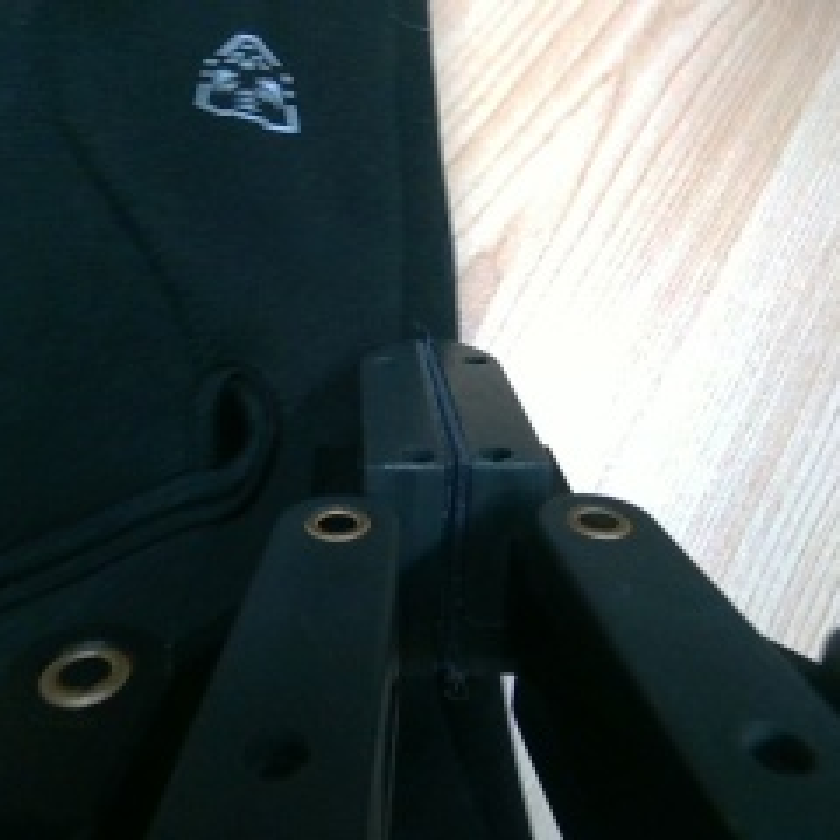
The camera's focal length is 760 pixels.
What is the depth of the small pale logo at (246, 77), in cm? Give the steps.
True span: about 1.5 cm
Endpoints: (201, 65), (295, 92)
Apparent span = sqrt((295 - 201)^2 + (92 - 65)^2) = 98 px
Distance = focal length * true span / apparent span = 760 * 1.5 / 98 = 11.6 cm
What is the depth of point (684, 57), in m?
0.16
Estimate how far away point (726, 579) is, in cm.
13.5
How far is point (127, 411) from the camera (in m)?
0.10
